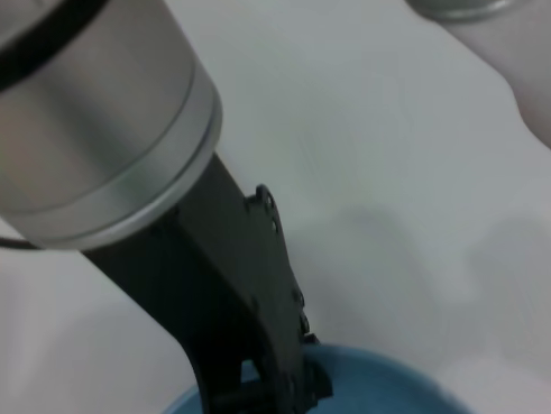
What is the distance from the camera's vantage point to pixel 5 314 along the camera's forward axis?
1.294 feet

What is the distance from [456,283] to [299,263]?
94 mm

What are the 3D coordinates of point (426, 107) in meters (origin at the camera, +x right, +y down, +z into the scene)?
(0.108, -0.071, 0.479)

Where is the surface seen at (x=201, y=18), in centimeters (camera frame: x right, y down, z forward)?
(-5.8, -14.8, 53.3)

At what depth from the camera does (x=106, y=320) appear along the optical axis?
392 mm

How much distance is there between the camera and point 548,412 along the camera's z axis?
0.36 meters

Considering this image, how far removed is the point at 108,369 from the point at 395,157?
0.734ft

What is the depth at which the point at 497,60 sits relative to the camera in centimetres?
49.6

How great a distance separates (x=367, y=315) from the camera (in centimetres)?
39.0

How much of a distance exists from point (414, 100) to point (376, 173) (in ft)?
0.24

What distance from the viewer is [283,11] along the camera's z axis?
0.54m

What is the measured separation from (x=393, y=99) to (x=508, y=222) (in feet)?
0.40

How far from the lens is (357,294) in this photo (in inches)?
15.66

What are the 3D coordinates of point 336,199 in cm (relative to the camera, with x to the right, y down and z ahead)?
(3.9, -0.5, 43.6)

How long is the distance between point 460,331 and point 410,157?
0.412 ft

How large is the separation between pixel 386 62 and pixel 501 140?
0.344 ft

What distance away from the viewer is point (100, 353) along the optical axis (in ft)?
1.25

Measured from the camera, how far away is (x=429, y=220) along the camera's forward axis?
1.396 ft
